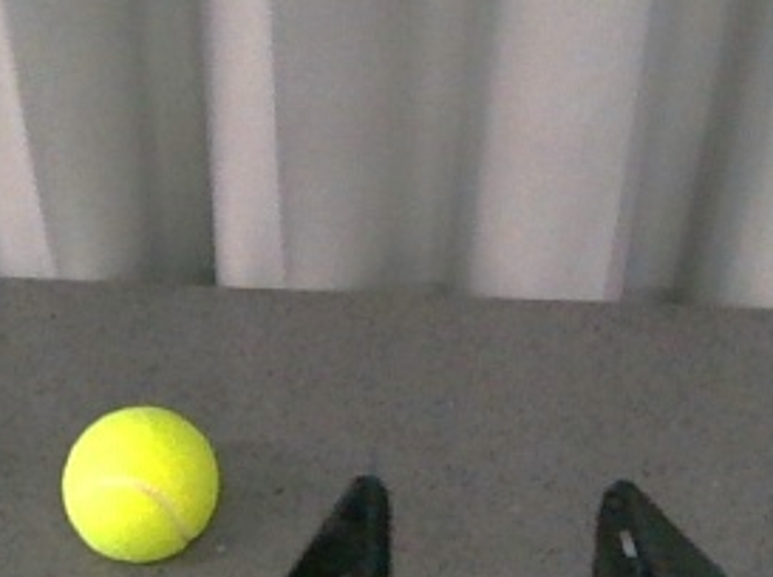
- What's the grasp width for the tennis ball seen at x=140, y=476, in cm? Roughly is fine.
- 7cm or so.
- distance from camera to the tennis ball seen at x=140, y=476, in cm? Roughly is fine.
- 47cm from the camera.
